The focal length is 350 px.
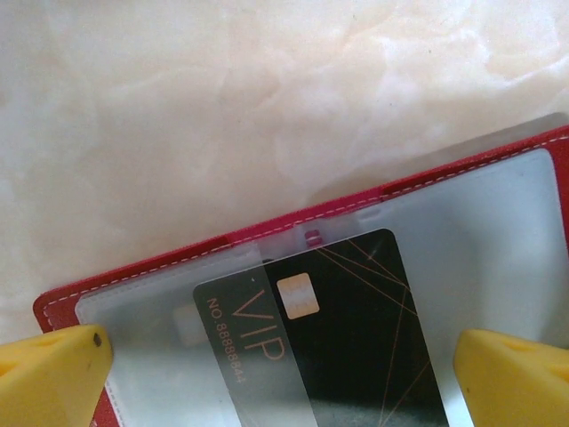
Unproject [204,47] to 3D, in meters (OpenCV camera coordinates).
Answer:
(-0.019, -0.043, 0.089)

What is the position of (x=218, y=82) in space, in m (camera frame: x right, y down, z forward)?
(-0.016, -0.035, 0.091)

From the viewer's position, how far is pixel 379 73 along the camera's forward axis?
0.301 feet

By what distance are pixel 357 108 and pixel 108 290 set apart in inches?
3.37

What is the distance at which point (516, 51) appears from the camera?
0.303ft

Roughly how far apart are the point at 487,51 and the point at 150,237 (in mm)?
104

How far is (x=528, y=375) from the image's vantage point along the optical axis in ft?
0.22

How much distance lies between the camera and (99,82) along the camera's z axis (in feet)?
0.29

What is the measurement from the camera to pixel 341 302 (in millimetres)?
95

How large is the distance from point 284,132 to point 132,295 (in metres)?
0.06

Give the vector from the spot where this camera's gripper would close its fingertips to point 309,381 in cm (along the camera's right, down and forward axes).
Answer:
(0.8, 1.1, 0.3)

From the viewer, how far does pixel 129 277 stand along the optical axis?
3.86 inches

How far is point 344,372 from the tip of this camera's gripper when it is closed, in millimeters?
20

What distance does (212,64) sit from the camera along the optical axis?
0.09m

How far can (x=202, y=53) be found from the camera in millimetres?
89

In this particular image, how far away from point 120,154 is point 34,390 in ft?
0.19

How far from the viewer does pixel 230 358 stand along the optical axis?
0.314 ft

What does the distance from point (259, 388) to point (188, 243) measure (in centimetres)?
4.5

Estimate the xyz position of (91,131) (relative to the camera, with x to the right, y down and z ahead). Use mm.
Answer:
(-49, -22, 91)

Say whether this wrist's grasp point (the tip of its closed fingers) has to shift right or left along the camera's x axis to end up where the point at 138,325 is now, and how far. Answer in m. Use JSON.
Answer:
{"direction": "left", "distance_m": 0.040}

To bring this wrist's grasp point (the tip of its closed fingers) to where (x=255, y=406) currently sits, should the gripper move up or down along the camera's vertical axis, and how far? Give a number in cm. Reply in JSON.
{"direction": "down", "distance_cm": 1.9}

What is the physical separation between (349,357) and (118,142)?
86 mm
